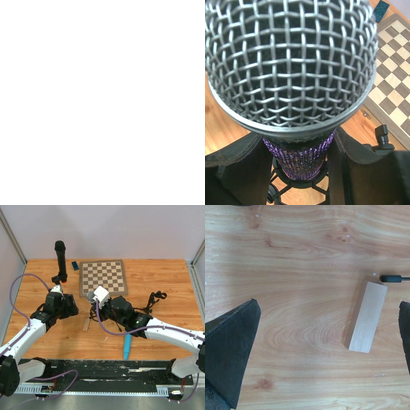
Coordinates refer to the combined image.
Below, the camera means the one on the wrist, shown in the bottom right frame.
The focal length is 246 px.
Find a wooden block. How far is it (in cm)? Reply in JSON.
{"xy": [367, 324], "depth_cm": 26.1}
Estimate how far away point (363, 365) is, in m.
0.279
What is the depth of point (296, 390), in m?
0.258
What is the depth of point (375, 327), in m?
0.264
